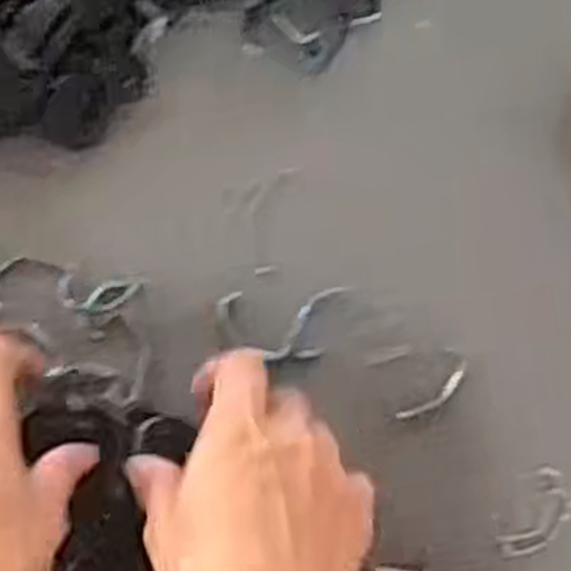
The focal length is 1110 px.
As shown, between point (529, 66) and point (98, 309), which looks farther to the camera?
point (529, 66)

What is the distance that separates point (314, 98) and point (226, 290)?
0.093 metres

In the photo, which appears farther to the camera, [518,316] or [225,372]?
[518,316]

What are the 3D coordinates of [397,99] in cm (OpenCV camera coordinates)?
(4.8, -8.1, 49.0)

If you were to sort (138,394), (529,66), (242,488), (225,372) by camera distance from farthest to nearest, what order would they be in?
(529,66)
(138,394)
(225,372)
(242,488)

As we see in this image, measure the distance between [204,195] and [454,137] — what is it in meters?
0.112

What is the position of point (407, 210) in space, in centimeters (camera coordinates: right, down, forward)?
(5.1, -3.2, 48.3)

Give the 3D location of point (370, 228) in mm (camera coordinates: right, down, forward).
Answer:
(36, -24, 480)

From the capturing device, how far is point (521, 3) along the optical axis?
0.501 meters

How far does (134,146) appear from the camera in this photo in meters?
0.469

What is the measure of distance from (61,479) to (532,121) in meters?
0.256

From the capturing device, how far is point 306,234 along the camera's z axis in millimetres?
475

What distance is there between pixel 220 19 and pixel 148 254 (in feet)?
0.347

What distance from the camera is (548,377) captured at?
0.480m

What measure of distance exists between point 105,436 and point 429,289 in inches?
5.91

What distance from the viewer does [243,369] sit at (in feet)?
1.333

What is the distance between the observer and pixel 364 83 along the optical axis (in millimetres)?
489

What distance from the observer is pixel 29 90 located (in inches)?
18.12

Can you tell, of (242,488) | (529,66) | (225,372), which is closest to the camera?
(242,488)

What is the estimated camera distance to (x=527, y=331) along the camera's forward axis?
480 mm

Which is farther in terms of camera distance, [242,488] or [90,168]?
[90,168]

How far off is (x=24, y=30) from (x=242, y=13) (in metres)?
0.093

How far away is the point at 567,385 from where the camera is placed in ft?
1.577
